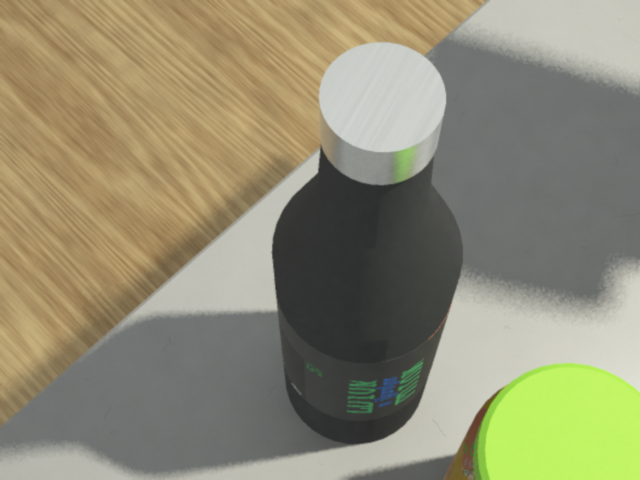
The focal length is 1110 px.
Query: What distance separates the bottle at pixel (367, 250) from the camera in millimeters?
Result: 305
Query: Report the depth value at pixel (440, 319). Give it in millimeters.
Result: 350
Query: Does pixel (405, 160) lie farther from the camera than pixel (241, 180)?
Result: no
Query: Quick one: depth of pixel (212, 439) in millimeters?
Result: 462
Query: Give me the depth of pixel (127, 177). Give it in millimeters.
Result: 1193
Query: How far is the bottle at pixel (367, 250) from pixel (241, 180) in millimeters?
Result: 894
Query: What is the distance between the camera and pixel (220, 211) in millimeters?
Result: 1177
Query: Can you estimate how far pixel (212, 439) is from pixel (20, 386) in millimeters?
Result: 690
